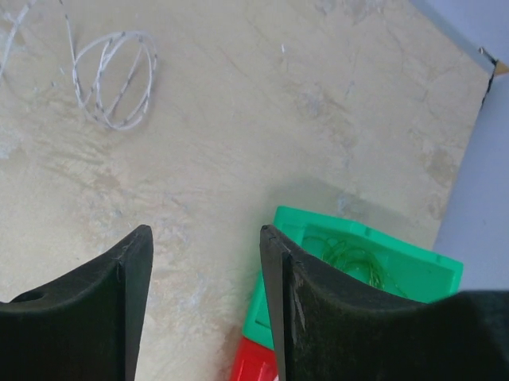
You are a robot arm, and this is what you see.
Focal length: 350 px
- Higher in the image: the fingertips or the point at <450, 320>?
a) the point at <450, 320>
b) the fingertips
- b
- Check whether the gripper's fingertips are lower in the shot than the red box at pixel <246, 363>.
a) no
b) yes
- a
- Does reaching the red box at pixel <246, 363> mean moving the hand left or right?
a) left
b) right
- b
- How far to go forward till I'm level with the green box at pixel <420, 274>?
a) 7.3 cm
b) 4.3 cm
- a
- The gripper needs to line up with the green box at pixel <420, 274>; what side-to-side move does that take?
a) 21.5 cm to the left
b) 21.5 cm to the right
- b
